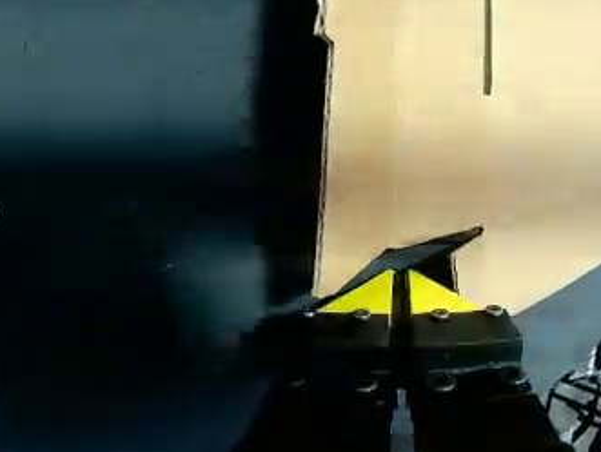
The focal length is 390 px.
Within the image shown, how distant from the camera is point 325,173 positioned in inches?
3.72

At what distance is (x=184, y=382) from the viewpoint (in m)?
0.093

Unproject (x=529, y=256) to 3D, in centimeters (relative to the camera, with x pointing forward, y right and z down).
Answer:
(14.0, 9.3, 1.7)

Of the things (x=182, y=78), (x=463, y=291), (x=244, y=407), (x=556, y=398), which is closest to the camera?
(x=182, y=78)

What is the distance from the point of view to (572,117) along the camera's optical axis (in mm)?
136

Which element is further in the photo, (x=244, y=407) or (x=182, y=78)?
(x=244, y=407)

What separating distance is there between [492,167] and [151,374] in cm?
12.3

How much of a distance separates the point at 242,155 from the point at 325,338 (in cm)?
4.4

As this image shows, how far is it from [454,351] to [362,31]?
0.261 feet

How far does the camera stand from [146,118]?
0.076 meters

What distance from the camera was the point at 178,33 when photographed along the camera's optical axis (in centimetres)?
7.4

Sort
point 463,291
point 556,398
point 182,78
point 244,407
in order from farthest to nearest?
point 556,398
point 463,291
point 244,407
point 182,78

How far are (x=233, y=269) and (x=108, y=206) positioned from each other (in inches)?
1.29

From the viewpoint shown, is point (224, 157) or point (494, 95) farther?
point (494, 95)

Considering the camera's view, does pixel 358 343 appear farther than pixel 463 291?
No

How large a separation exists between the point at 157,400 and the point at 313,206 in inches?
2.72

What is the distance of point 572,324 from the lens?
7.21 inches

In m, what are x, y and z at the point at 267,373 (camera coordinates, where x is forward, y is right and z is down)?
(0.103, -0.011, 0.041)

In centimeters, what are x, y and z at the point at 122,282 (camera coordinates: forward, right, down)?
(8.2, -4.2, 1.5)

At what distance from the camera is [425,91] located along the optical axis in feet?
0.328

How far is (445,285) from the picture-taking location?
0.122 metres

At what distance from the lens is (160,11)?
0.232 ft

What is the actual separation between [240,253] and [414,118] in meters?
0.059
